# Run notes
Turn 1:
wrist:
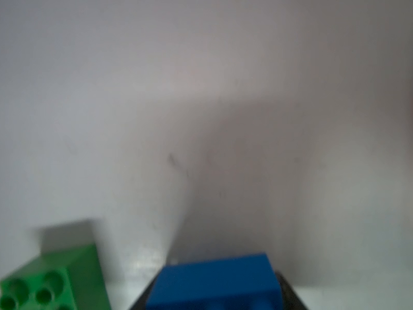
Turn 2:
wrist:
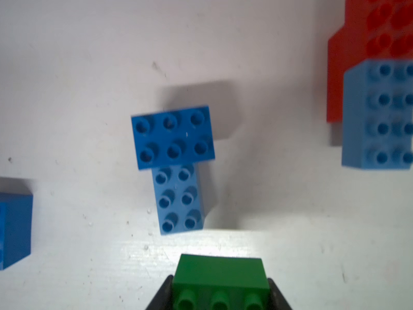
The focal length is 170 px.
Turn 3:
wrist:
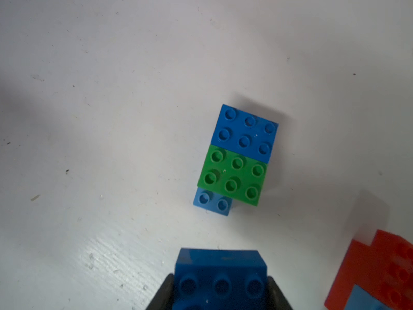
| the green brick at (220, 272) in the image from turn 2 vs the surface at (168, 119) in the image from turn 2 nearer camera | the green brick at (220, 272) in the image from turn 2 |
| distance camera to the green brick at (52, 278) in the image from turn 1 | 86mm |
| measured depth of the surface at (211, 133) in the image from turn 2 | 109mm |
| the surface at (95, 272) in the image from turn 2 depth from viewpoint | 155mm |
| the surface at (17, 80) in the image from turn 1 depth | 98mm |
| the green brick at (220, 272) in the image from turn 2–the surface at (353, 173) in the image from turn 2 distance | 135mm |
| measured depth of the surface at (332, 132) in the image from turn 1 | 91mm |
